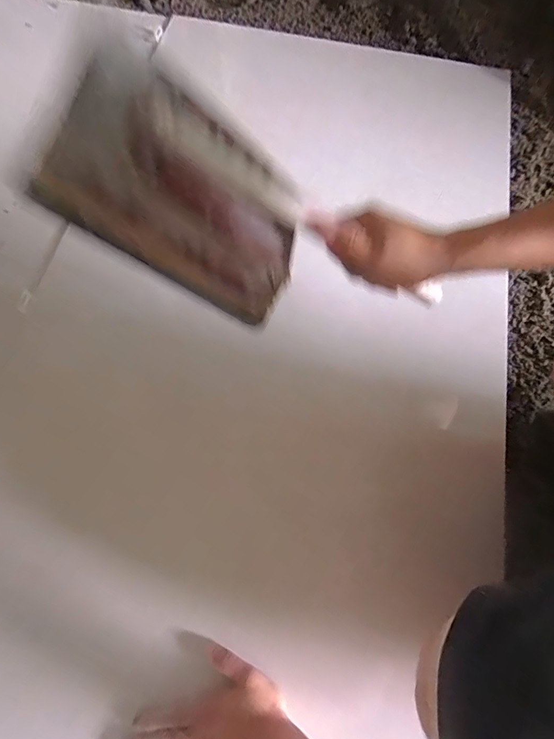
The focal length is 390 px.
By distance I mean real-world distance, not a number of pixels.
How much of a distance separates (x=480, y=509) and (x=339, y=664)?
303 millimetres

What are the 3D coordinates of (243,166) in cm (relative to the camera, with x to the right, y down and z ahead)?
(-2.7, -16.6, 31.5)

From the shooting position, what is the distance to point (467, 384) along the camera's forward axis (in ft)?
2.083

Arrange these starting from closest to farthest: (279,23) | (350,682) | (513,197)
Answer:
(350,682) < (513,197) < (279,23)

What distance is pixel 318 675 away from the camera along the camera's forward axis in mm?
448

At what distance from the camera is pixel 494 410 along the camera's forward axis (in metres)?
0.620

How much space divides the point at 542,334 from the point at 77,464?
0.735 meters

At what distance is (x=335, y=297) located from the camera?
65.4 cm

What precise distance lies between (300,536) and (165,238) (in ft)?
1.474

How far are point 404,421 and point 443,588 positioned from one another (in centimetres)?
24.4

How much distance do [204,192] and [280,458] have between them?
17.05 inches

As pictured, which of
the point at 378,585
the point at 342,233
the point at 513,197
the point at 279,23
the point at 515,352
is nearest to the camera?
the point at 342,233

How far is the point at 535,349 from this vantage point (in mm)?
612

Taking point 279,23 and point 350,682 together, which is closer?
point 350,682

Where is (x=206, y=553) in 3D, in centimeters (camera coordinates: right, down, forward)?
(-9.4, 24.6, 51.9)

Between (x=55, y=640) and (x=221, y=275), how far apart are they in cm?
49.2

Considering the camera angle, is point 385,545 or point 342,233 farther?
point 385,545

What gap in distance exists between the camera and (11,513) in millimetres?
497

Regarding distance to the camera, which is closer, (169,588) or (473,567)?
(169,588)

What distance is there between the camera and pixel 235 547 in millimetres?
533

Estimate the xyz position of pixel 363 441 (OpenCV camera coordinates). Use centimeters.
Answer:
(14.5, 11.9, 64.1)

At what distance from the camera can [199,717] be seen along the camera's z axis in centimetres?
42.7

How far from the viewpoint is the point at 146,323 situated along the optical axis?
24.84 inches
